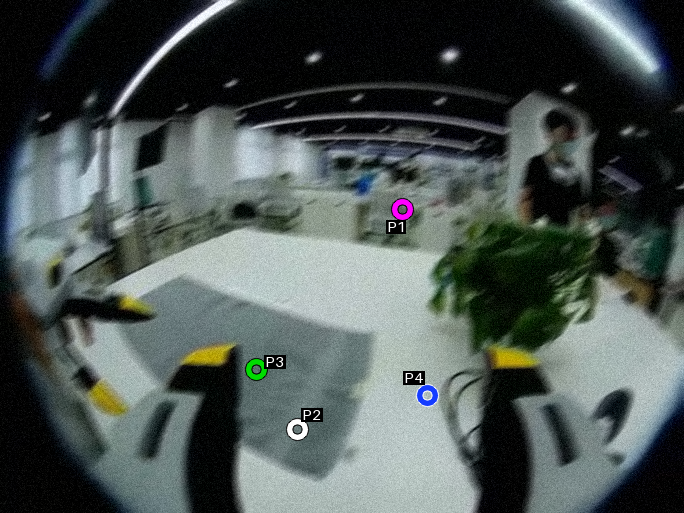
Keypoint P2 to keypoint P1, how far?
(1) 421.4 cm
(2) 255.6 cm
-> 2
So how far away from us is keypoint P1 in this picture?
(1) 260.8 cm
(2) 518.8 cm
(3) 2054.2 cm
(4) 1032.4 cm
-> 1
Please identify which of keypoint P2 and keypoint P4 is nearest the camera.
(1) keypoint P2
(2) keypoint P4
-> 1
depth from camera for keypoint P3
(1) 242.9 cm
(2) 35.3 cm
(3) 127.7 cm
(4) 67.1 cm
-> 2
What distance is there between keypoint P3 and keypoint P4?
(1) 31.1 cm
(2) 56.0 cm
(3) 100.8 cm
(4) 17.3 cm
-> 1
